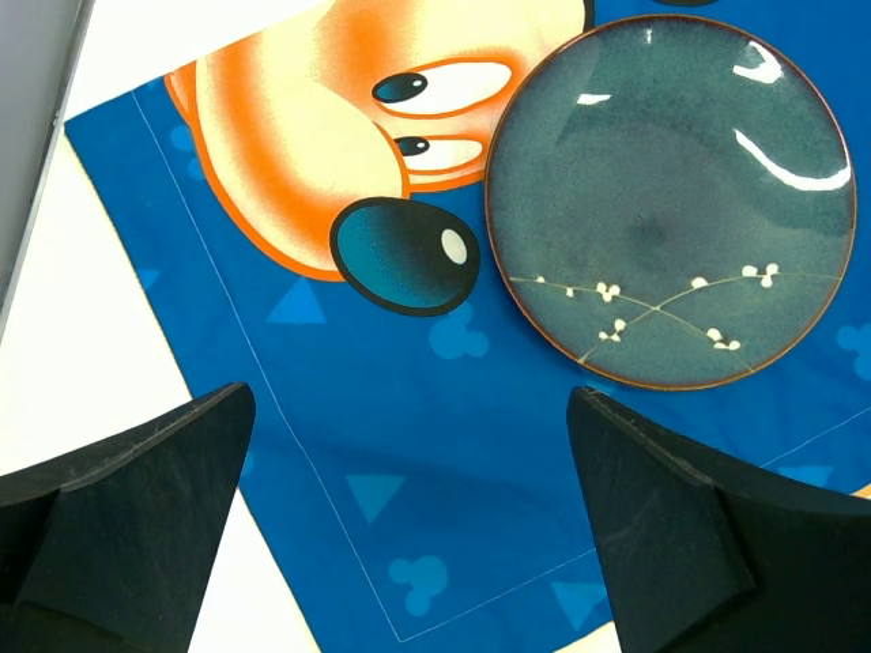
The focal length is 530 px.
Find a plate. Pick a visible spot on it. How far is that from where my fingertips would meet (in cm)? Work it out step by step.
Where the fingertips would meet: at (409, 395), depth ≈ 14.9 cm
Plate: at (667, 204), depth ≈ 31.6 cm
Forward = object depth − fingertip depth = 31.6 − 14.9 = 16.7 cm
Right of the fingertips ≈ 14.8 cm
Down from the fingertips ≈ -9.5 cm
Distance = √(forward² + right² + down²) = √(16.7² + 14.8² + (-9.5)²) = 24.3 cm
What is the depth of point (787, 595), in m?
0.060
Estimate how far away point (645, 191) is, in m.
0.315
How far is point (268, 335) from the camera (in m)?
0.311
